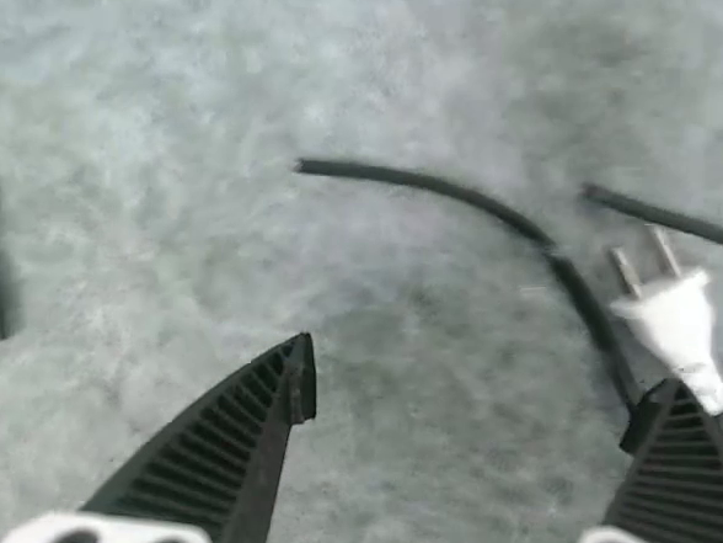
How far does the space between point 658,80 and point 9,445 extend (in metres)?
0.20

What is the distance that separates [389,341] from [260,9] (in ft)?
0.30

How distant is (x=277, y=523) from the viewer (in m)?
0.14

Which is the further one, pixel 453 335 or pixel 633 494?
pixel 453 335

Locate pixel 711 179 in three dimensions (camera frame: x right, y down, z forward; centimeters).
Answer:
(10.3, -2.7, 16.4)

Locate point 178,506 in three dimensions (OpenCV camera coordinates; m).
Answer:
(-0.027, 0.034, 0.082)

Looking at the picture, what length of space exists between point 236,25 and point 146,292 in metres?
0.07

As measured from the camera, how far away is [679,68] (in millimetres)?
162

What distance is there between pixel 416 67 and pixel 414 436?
0.10 metres

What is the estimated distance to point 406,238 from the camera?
149 millimetres

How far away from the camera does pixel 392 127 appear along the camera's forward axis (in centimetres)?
14.8

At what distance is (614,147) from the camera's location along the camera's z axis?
0.520 feet

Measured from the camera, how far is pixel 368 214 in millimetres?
147

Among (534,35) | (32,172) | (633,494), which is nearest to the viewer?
(633,494)

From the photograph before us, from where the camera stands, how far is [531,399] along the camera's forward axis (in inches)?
6.07

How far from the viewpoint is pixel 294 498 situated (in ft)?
0.47

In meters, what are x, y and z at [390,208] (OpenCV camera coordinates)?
(0.008, -0.017, 0.148)

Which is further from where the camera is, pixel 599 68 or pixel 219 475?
pixel 599 68

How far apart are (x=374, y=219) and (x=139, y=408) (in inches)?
2.99

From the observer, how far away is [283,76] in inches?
5.64

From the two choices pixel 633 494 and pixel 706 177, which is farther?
pixel 706 177

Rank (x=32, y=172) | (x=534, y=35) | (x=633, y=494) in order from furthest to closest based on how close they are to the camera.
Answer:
(x=534, y=35) → (x=32, y=172) → (x=633, y=494)

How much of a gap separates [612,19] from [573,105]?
28 mm
